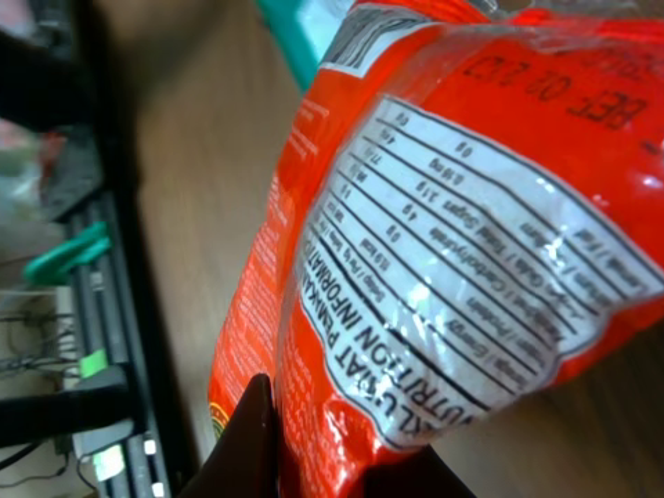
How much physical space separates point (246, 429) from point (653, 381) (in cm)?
18.1

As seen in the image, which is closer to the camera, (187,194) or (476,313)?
(476,313)

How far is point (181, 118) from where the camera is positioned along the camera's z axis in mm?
325

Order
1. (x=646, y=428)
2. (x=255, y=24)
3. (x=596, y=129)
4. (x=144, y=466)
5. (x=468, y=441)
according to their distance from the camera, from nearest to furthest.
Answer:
(x=596, y=129) → (x=646, y=428) → (x=468, y=441) → (x=144, y=466) → (x=255, y=24)

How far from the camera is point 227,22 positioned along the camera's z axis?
0.321 metres

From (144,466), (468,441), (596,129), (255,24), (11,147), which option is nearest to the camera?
(596,129)

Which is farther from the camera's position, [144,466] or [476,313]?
[144,466]

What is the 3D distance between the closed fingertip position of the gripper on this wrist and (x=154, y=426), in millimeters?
211

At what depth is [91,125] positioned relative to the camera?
1.075 ft

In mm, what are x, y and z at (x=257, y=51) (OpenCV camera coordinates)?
(-51, -134, 303)

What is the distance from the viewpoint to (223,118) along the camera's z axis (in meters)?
0.306

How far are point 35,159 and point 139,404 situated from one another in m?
0.217

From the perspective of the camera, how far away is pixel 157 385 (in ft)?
0.908

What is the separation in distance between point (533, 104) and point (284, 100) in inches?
9.76

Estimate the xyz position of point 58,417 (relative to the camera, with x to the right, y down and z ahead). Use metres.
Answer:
(-0.150, 0.092, 0.238)

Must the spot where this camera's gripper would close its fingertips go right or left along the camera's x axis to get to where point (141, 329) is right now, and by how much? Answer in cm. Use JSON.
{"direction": "left", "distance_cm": 12.0}

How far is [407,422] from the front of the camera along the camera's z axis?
0.179ft

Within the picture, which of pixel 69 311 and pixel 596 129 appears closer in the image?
pixel 596 129

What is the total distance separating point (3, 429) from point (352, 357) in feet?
0.798

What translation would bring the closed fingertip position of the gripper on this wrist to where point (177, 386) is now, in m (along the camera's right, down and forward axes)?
(-0.094, 0.054, 0.189)

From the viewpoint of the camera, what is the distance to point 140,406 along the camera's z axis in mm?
270

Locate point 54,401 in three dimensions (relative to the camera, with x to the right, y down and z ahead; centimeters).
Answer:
(-15.4, 8.5, 24.0)

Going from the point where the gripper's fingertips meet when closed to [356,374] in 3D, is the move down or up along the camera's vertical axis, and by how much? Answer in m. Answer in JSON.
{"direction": "up", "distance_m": 0.018}

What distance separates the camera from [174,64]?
339 millimetres

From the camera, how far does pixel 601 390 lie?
7.40 inches

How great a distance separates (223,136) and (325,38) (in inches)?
3.73

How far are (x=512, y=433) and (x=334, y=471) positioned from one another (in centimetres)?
16.9
